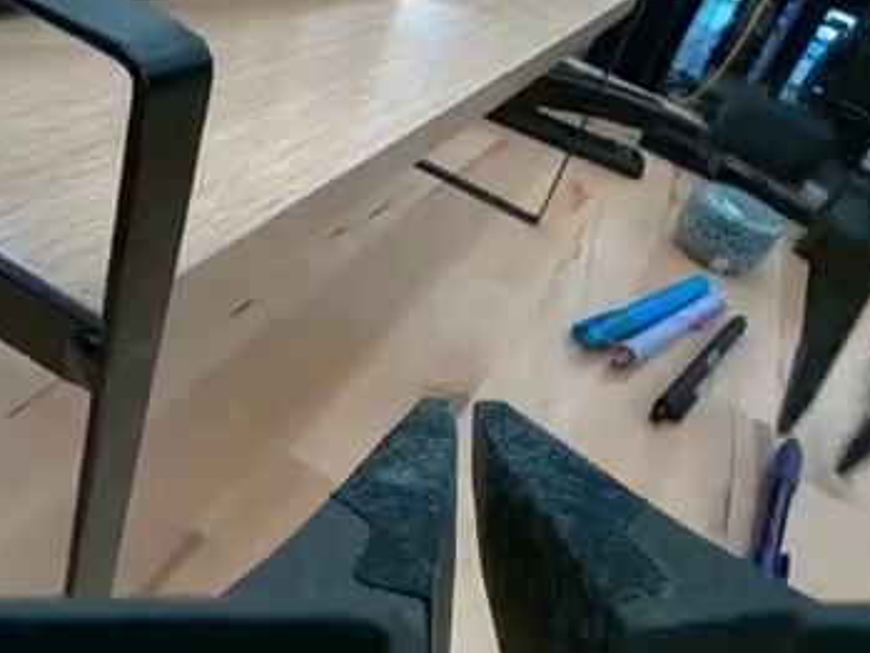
(1) How far is it from the fingertips to the dark pen near <696, 367>?
Solution: Around 32.4 centimetres
(2) how much to nudge the hand left or right for the blue marker near <644, 310>
Solution: Right 12.0 centimetres
(3) Ignoring left-right and up-down, how far ahead of the fingers along the gripper's pointing direction is the blue marker near <644, 310>?
Solution: Around 30.2 centimetres
